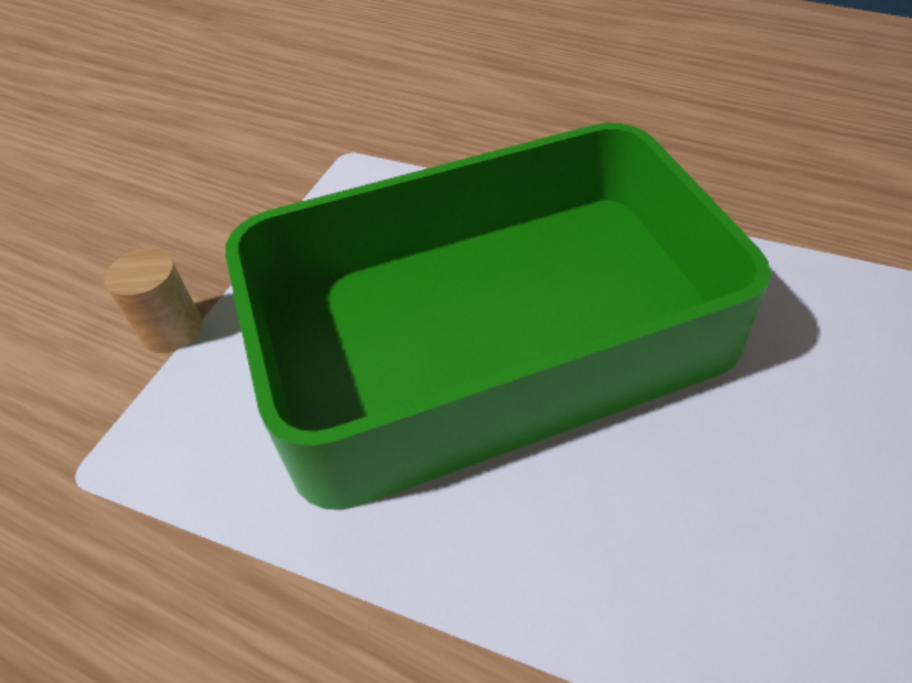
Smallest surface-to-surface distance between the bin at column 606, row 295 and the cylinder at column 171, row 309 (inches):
1.1 inches
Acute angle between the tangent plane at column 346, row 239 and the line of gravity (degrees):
0 degrees
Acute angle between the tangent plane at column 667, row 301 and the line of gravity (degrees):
90 degrees
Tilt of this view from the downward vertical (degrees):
40 degrees
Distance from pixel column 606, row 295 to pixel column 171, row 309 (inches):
8.4 inches
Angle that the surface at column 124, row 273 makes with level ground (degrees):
0 degrees
